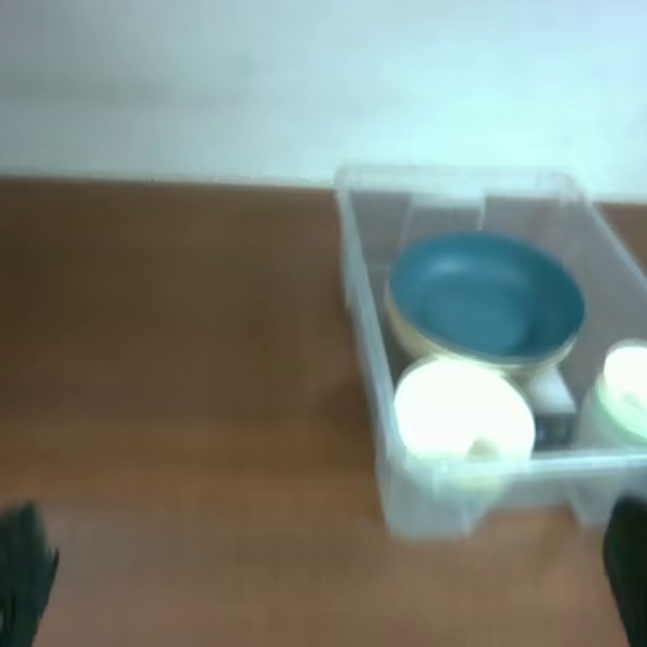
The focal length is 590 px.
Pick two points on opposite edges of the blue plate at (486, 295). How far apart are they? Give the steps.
Physical size ≈ 20.0 cm
Opposite edges: (393, 264), (579, 326)
Size in pixels = sqrt((579 - 393)^2 + (326 - 264)^2) = 196 px
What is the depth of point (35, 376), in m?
0.572
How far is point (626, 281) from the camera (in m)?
0.565
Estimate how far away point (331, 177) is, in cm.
85.2
